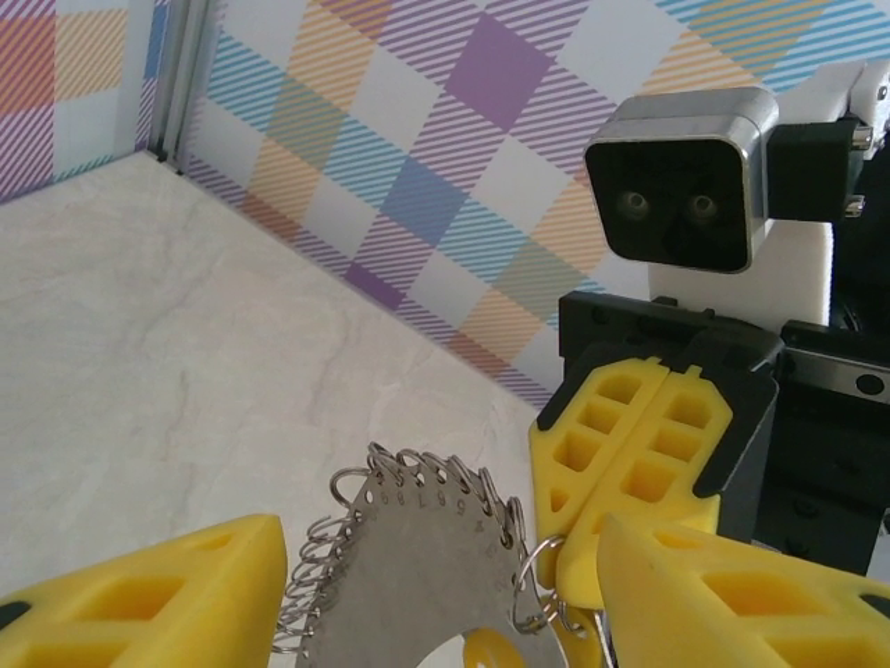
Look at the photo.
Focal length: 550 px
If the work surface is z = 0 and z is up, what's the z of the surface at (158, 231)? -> 0.0 inches
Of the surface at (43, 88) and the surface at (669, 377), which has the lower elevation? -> the surface at (43, 88)
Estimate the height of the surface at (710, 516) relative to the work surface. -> 14.7 inches
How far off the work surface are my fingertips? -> 14.3 inches
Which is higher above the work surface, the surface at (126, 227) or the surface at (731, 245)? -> the surface at (731, 245)
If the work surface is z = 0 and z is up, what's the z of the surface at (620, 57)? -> 14.8 inches
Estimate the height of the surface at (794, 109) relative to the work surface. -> 17.2 inches
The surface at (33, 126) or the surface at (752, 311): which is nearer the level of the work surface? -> the surface at (33, 126)
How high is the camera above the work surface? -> 17.4 inches
